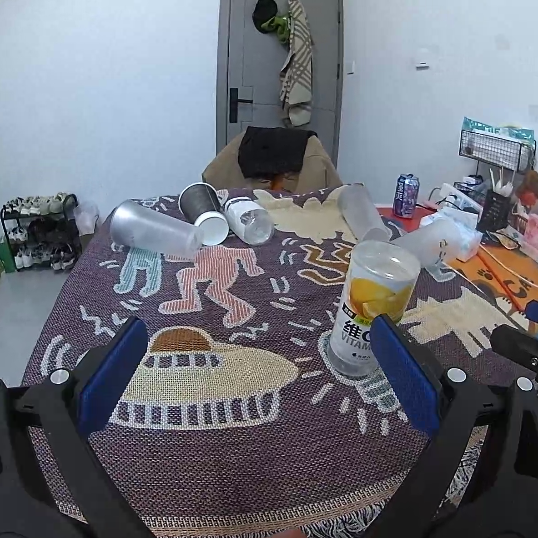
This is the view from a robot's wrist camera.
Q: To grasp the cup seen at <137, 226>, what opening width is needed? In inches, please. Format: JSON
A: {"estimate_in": 2.6}
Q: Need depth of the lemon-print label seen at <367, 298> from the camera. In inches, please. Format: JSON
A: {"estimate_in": 8.2}
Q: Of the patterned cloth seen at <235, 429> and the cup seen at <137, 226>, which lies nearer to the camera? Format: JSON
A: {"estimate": "patterned cloth"}
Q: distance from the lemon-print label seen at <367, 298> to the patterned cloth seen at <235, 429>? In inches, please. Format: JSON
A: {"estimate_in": 6.3}
